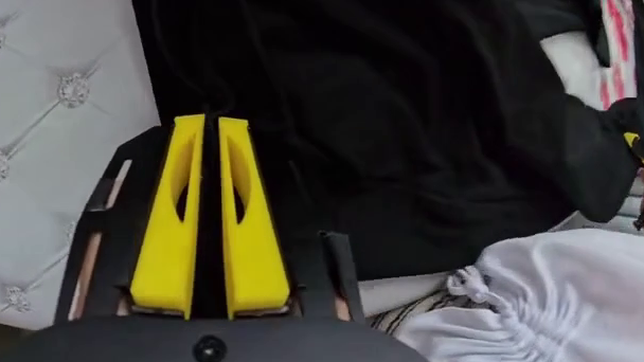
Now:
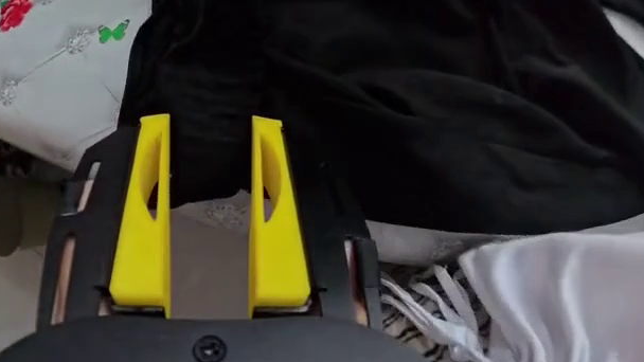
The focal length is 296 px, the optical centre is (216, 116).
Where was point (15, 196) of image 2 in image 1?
out of view
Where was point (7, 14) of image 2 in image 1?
out of view
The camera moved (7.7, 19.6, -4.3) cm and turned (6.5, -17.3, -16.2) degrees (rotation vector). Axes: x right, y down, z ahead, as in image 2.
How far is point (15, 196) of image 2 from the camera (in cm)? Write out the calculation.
Match in image 1: out of view, so can't triangulate
Estimated depth ≈ 86.5 cm
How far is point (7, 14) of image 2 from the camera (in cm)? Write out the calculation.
Match in image 1: out of view, so can't triangulate
Estimated depth ≈ 37.0 cm
